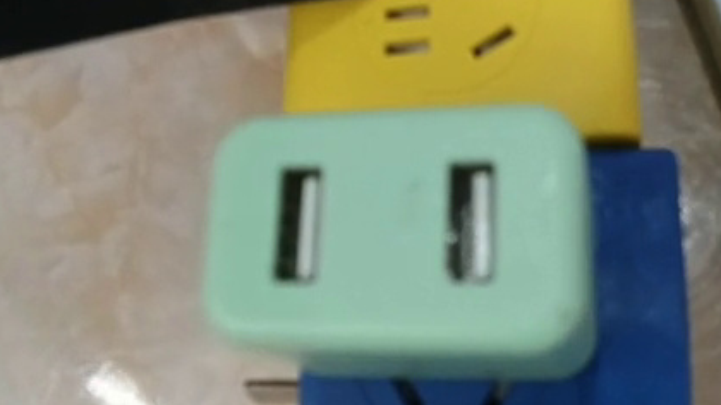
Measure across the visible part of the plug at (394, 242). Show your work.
Real size ≈ 4.0 cm
Edges: (208, 242), (593, 242)
Size in pixels = 593 - 208 = 385 px
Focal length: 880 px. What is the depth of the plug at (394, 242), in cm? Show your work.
Distance = focal length * real size / size in pixels = 880 * 4.0 / 385 = 9.1 cm
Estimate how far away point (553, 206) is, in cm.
8.6
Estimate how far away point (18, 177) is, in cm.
22.9
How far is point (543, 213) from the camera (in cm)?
8.6
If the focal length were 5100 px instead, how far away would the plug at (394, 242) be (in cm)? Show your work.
Distance = focal length * real size / size in pixels = 5100 * 4.0 / 385 = 53.0 cm
